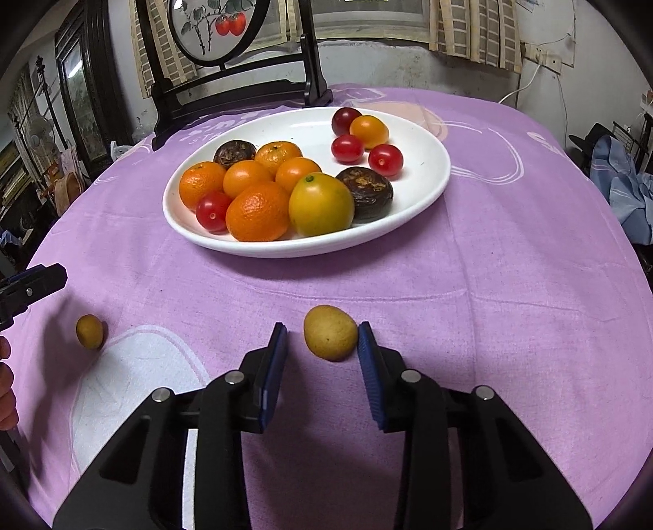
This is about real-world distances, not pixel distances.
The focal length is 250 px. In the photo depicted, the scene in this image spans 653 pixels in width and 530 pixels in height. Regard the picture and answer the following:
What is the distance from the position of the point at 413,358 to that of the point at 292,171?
140mm

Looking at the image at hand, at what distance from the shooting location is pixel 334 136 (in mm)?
265

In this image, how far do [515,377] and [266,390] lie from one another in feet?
0.389

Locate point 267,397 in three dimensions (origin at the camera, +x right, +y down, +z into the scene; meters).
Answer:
(-0.018, 0.042, 0.071)

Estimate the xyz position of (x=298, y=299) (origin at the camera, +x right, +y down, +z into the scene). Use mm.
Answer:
(-15, 19, 142)

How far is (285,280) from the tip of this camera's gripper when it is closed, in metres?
0.043

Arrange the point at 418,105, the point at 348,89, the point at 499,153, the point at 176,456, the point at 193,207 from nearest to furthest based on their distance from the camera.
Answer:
the point at 176,456, the point at 193,207, the point at 499,153, the point at 418,105, the point at 348,89

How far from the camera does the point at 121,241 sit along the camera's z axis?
20.2cm

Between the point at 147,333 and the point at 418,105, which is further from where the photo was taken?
the point at 418,105

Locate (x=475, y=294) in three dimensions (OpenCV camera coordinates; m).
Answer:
(0.088, 0.016, 0.125)

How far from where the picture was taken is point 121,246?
0.196 meters

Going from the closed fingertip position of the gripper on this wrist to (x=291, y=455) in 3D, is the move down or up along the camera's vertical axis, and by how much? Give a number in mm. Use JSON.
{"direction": "down", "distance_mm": 48}

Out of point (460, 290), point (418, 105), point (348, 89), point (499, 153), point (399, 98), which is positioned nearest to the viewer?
point (460, 290)

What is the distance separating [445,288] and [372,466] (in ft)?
0.338

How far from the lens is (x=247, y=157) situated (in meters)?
0.223

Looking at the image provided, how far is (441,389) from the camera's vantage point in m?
0.070

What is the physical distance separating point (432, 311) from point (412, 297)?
0.014 metres

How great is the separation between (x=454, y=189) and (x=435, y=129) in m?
0.133

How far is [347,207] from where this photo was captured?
0.425 ft

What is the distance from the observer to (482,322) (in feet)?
0.375

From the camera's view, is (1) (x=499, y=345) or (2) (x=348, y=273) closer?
(1) (x=499, y=345)

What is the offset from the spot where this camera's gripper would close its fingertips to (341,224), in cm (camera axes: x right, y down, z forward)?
(0.9, -5.9, 0.2)

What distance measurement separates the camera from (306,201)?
0.127 m

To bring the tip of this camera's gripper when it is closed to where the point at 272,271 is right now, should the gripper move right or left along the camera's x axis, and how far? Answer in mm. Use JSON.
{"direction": "left", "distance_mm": 33}

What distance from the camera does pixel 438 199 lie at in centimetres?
17.9

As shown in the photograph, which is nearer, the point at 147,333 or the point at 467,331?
the point at 467,331

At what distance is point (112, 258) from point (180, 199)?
0.104m
